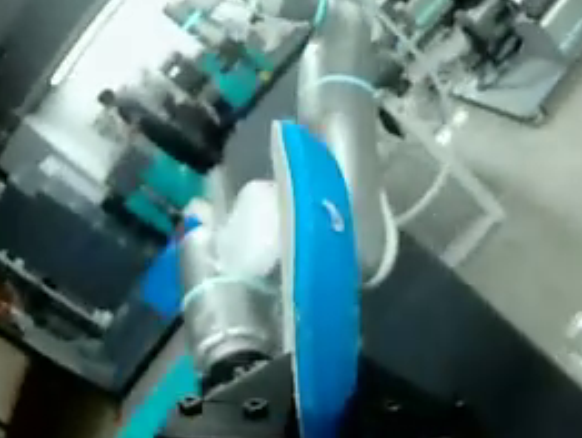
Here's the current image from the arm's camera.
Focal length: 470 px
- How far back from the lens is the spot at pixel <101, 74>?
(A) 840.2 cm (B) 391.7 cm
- (B)
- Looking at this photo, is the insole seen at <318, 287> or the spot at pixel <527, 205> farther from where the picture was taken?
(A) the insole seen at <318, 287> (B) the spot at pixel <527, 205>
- (B)
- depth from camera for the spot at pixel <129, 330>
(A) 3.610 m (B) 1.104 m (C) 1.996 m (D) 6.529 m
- (C)
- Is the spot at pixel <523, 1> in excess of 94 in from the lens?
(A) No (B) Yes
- (A)
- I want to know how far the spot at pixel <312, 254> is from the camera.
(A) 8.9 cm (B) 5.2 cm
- (A)
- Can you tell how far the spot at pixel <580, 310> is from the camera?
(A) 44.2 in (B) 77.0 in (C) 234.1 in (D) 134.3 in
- (A)
